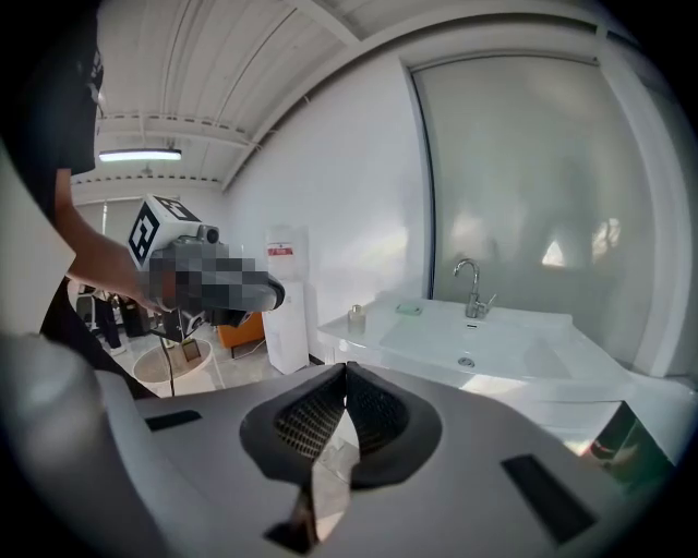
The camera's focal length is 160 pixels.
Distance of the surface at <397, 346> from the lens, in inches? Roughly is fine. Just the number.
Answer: 21
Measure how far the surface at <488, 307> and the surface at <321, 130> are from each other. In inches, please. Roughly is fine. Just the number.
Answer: 65
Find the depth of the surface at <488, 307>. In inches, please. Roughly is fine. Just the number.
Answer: 22
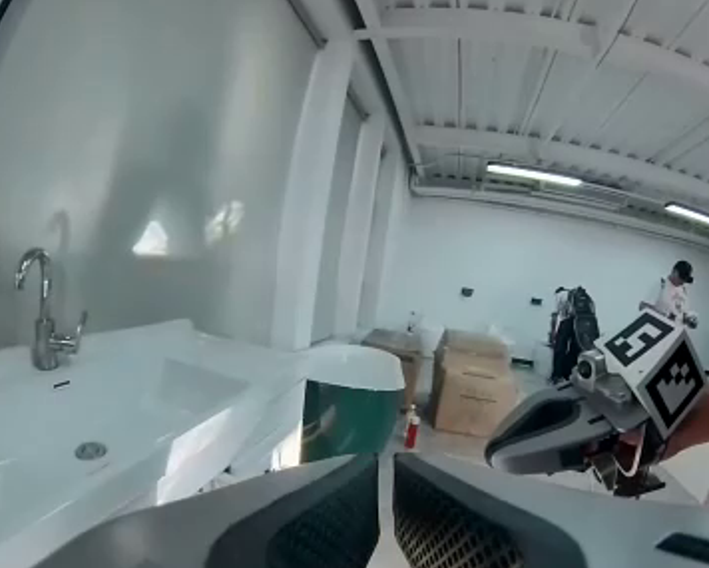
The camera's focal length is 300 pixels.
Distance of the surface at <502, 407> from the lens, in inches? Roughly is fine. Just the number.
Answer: 69
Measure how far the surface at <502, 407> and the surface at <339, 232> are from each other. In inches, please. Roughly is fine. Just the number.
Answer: 78
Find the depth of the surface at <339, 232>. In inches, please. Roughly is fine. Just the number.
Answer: 109
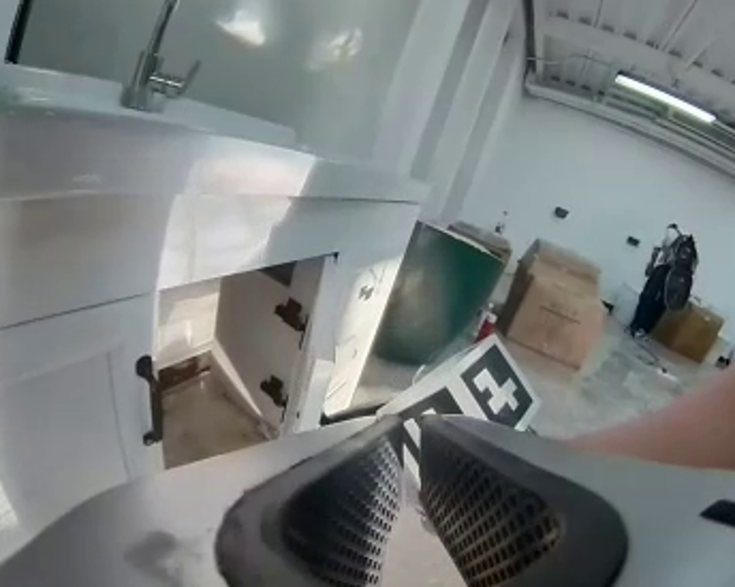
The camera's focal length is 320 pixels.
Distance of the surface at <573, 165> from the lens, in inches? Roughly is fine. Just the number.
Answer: 143
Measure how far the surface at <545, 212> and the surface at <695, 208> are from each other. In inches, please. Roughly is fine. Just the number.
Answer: 83
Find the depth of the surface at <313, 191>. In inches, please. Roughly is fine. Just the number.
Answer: 14
